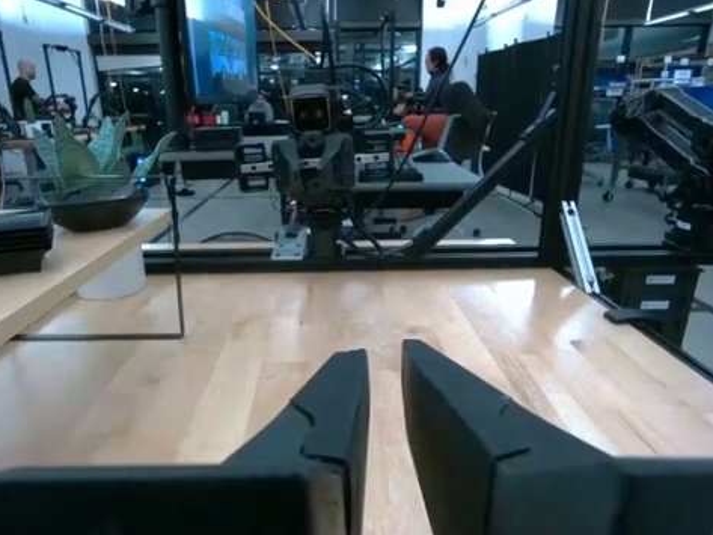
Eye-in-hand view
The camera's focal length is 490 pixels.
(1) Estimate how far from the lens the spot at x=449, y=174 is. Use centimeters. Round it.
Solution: about 125 cm
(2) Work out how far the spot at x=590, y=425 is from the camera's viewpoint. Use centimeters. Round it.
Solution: about 39 cm
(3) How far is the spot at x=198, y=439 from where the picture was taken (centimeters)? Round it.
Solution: about 38 cm
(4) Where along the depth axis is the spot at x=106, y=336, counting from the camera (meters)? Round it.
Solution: about 0.55 m
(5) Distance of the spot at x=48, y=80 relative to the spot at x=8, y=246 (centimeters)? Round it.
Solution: about 466 cm
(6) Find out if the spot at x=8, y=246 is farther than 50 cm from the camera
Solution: no
